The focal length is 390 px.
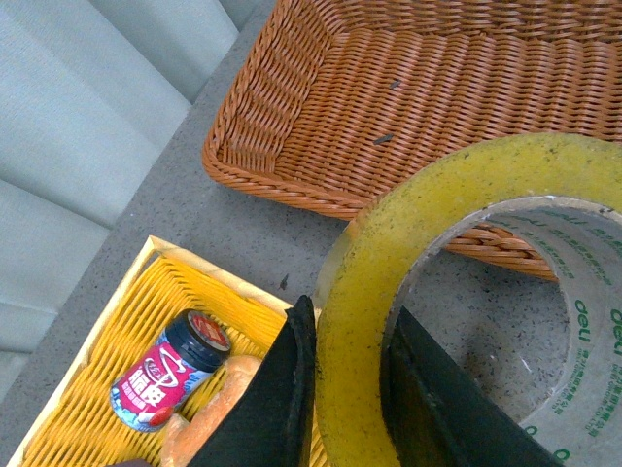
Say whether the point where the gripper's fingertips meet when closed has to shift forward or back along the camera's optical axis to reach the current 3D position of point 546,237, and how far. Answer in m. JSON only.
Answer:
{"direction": "forward", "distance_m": 0.021}

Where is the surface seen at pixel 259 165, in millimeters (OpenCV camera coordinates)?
(-44, -64, 338)

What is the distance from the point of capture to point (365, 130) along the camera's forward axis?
12.93 inches

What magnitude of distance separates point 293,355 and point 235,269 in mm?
267

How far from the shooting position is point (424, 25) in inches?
13.39

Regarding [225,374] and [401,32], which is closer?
[225,374]

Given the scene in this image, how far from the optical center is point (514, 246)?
204 mm

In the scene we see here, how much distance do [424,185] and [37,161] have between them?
0.37 metres

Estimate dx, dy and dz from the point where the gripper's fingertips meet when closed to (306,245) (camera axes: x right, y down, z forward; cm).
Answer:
(-1.3, -1.4, 21.7)

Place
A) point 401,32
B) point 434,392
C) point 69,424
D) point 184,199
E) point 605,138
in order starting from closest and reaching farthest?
point 434,392
point 605,138
point 69,424
point 401,32
point 184,199

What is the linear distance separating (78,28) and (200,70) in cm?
15.4

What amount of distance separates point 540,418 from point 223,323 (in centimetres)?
23.4

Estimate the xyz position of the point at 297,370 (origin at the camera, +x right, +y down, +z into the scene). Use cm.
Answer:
(-0.2, 2.4, 7.1)

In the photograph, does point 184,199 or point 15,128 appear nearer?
point 15,128

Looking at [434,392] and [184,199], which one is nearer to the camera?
[434,392]

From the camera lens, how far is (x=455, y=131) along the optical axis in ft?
0.98

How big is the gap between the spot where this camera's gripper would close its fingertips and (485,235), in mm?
140

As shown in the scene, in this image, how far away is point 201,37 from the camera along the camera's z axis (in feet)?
1.45

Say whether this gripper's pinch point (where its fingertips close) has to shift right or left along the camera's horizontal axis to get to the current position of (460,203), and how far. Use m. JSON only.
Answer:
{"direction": "right", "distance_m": 0.023}

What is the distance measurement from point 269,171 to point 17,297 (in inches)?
10.09

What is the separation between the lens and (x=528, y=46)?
305 mm

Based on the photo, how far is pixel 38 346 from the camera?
1.259ft

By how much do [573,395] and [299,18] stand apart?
1.169 ft

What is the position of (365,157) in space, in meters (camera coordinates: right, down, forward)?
(0.046, -0.068, 0.320)

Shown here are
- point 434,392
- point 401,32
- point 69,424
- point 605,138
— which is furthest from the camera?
point 401,32

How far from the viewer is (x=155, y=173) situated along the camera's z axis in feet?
1.38

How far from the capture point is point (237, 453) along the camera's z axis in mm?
55
